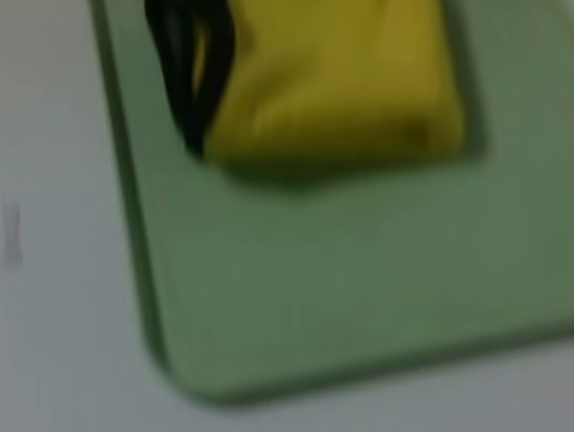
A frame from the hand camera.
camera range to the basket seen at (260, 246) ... no basket visible
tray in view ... true
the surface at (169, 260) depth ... 46.9cm
